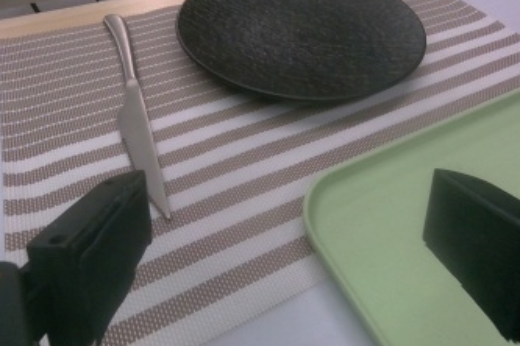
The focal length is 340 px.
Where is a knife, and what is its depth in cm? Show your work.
Location: (136, 125)
Endpoints: (117, 121), (147, 113)
Apparent size = sqrt((147 - 117)^2 + (121 - 113)^2) = 31 px
True size ≈ 2.1 cm
Depth = focal length * true size / apparent size = 340 * 2.1 / 31 = 23.0 cm
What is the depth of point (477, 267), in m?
0.077
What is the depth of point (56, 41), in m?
0.295
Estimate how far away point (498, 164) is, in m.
0.223
